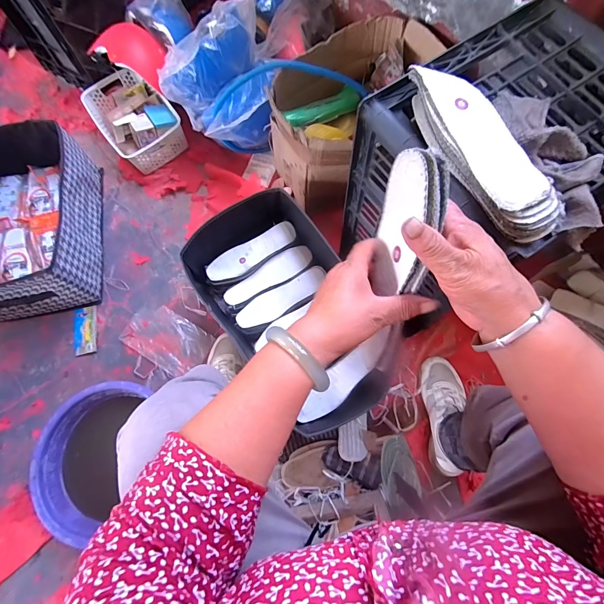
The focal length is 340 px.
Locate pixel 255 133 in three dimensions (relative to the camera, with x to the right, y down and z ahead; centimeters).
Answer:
(-12.3, -44.3, 87.9)

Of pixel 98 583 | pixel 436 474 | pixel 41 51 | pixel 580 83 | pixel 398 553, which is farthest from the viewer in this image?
pixel 41 51

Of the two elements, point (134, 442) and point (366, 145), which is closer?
point (134, 442)

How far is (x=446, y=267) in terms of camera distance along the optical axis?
0.249 metres

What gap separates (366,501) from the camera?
2.287 ft

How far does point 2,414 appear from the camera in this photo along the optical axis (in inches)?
32.00

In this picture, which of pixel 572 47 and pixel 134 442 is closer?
pixel 134 442

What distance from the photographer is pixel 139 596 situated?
0.676ft

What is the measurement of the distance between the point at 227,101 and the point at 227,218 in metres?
0.302

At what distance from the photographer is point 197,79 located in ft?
2.506

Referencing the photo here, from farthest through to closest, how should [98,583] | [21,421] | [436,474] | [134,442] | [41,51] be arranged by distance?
[41,51] → [21,421] → [436,474] → [134,442] → [98,583]

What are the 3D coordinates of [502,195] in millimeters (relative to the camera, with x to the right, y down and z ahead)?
(205, -108, 342)

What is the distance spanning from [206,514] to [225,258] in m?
0.618

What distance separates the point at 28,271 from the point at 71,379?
0.292 metres

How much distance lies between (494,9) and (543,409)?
747 mm

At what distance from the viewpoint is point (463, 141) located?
0.362 m

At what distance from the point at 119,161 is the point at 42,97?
0.423 m

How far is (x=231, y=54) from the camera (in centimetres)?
75.8

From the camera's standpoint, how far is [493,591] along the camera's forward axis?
214mm

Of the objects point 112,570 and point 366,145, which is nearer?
point 112,570

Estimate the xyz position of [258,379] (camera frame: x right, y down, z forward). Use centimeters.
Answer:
(-3.6, 6.4, 27.6)

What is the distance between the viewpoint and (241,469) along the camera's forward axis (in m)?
0.260

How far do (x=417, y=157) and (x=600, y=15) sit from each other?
0.558 m
